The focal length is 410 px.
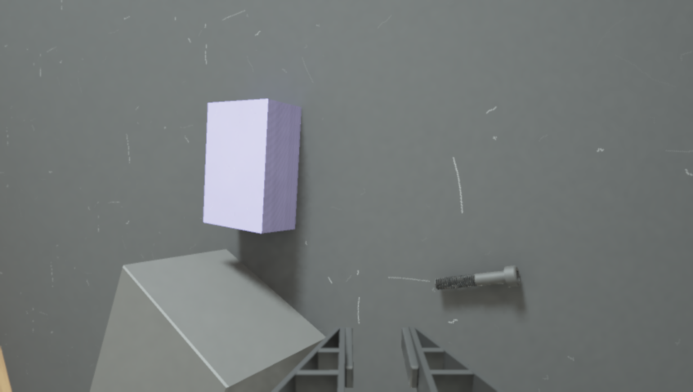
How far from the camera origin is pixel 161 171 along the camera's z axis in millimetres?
352

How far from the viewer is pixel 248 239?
0.292m

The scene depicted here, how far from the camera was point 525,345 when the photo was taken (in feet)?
0.618

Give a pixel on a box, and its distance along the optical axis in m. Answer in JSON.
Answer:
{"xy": [199, 329], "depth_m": 0.217}

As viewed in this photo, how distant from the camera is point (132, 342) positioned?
0.774 feet

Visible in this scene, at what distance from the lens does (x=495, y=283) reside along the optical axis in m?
0.189

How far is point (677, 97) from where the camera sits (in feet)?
0.512

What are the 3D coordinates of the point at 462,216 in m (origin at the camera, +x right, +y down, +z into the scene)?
(0.059, 0.010, 0.204)

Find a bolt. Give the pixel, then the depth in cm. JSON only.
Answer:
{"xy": [481, 279], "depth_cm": 19.2}

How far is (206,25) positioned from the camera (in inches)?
12.38

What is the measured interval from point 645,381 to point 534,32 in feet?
0.507

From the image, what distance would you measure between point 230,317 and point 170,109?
197 mm

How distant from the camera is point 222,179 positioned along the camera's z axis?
0.857 ft

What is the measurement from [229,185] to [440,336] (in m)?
0.154

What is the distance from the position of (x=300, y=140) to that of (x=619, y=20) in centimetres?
17.5

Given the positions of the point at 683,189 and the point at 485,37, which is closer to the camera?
the point at 683,189

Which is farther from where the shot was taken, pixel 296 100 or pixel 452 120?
pixel 296 100

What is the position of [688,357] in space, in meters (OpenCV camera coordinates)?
(0.131, 0.062, 0.155)

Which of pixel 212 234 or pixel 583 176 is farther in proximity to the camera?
pixel 212 234

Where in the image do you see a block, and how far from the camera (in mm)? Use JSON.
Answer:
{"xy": [252, 165], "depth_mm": 246}
